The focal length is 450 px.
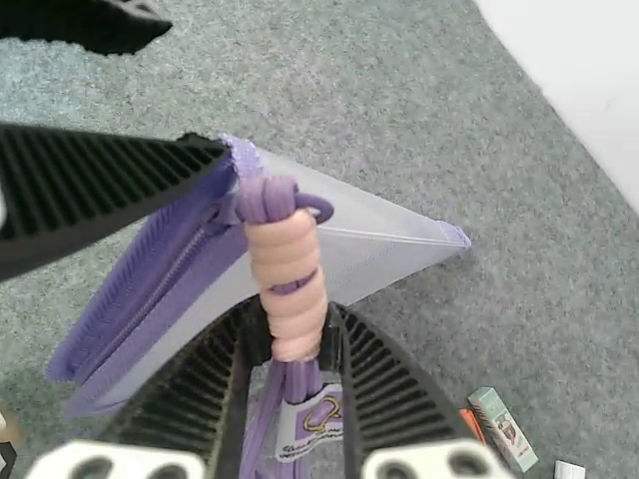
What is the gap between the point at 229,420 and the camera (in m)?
0.090

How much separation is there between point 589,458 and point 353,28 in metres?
0.407

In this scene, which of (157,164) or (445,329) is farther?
(445,329)

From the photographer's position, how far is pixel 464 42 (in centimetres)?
43.6

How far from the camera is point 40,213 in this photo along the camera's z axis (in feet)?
0.230

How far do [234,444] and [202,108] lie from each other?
31.6cm

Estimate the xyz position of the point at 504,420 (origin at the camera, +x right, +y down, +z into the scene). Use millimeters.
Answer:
(129, 133, 333)

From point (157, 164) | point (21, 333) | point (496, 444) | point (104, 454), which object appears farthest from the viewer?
point (496, 444)

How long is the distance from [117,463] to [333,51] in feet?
1.280

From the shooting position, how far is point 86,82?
344 millimetres

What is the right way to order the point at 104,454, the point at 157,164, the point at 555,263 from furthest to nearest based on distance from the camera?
1. the point at 555,263
2. the point at 157,164
3. the point at 104,454

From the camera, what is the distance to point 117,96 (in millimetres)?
346

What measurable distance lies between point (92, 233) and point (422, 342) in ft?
0.979

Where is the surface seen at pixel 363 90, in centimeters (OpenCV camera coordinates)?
(3.1, -13.2, 39.6)

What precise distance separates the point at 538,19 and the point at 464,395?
33.3 cm

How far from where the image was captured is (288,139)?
36.7cm

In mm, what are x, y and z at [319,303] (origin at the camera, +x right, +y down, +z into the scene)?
(-3, 17, 118)

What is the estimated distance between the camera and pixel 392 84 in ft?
1.327

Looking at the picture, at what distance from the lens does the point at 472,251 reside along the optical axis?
0.373 metres

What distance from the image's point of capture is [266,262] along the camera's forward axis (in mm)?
110

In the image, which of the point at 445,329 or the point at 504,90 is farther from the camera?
the point at 504,90

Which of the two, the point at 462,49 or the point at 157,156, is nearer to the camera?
the point at 157,156

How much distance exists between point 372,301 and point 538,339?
0.140 metres
